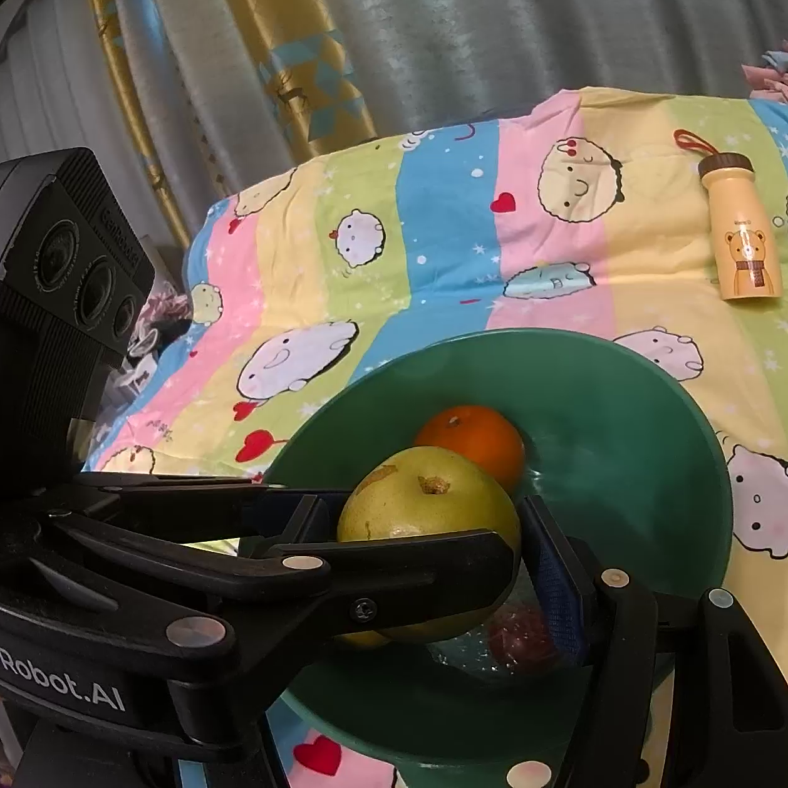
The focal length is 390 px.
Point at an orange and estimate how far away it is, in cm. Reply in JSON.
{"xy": [477, 433], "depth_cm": 19.7}
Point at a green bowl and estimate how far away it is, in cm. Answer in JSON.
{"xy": [627, 466], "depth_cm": 17.6}
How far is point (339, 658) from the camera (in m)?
0.144
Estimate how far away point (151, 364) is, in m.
0.645
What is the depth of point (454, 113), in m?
0.655
